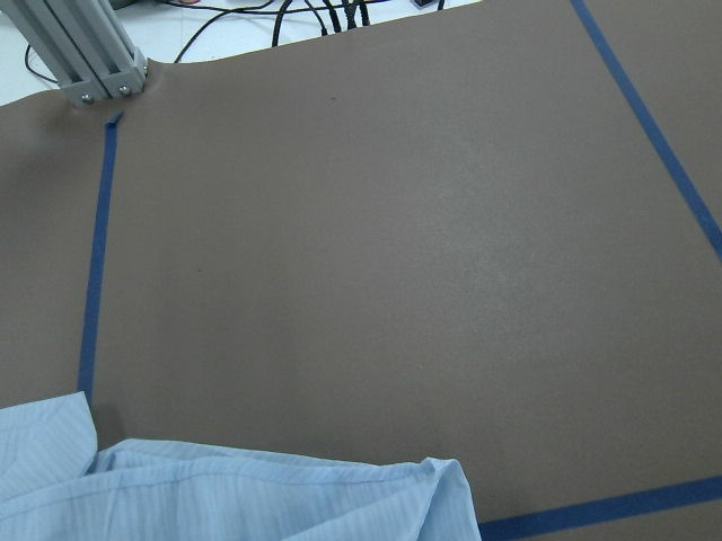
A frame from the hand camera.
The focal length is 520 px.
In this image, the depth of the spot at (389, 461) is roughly 11.0 in.
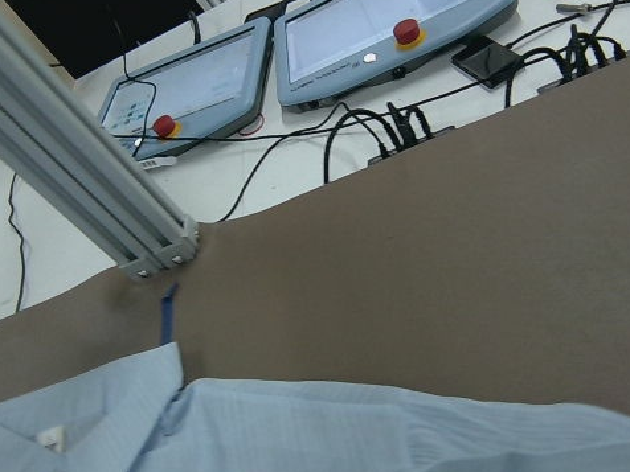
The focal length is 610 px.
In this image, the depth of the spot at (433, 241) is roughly 16.0 in.
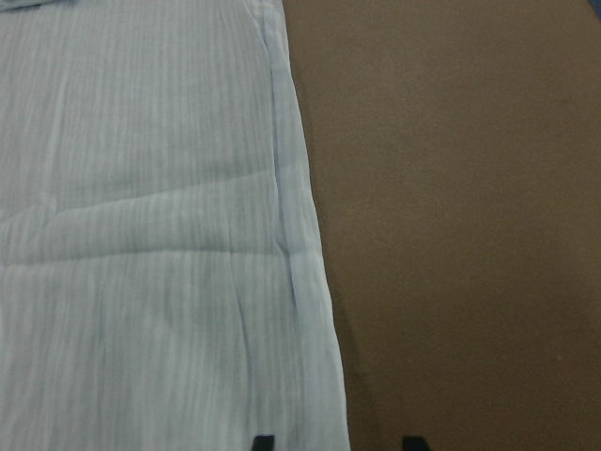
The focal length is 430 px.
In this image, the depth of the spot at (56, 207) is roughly 8.3 in.
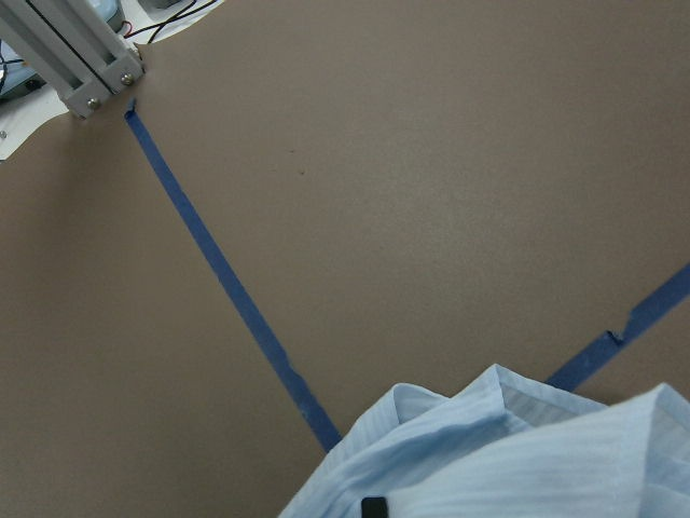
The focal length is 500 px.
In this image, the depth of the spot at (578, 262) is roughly 9.1 in.
